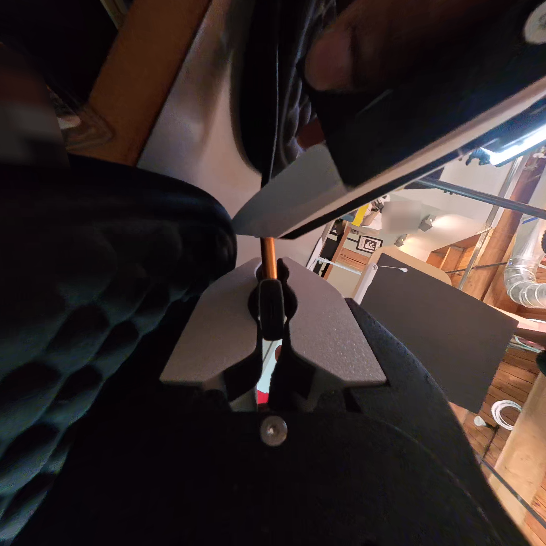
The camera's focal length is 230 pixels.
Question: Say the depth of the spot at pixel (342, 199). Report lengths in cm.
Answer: ~7.0 cm

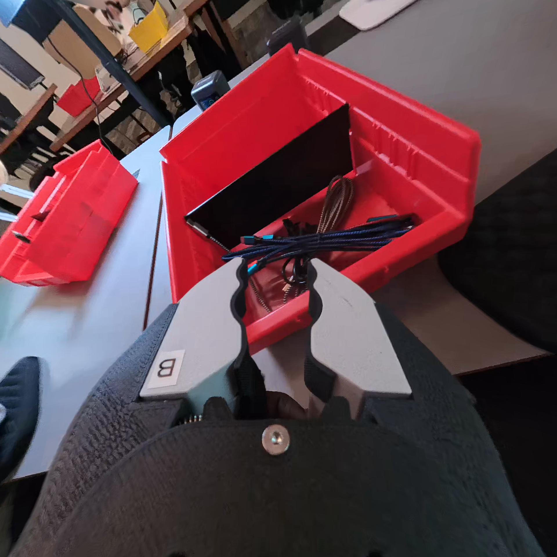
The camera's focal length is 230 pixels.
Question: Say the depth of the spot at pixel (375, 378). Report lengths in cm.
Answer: ~6.8 cm

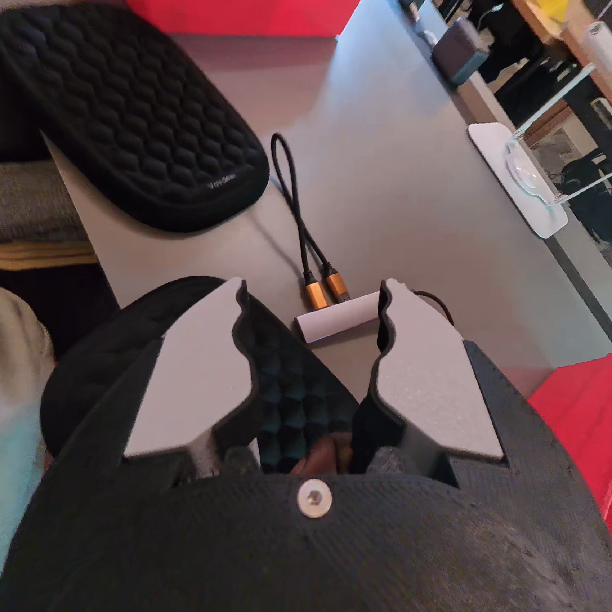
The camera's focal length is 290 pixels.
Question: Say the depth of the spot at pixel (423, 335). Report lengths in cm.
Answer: ~9.2 cm

